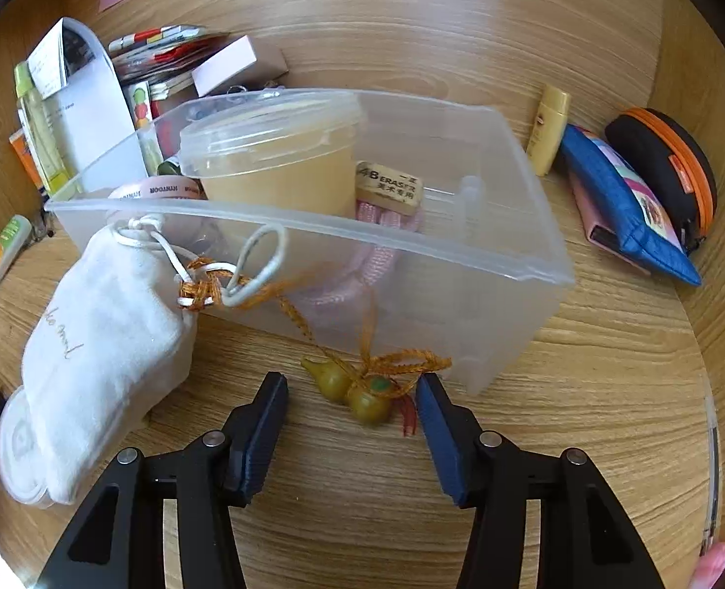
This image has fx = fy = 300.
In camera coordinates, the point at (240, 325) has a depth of 14.4 centimeters.
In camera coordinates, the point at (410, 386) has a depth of 11.7 centimeters.
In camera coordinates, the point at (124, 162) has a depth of 15.6 centimeters.
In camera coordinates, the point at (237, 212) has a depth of 7.9 centimeters.
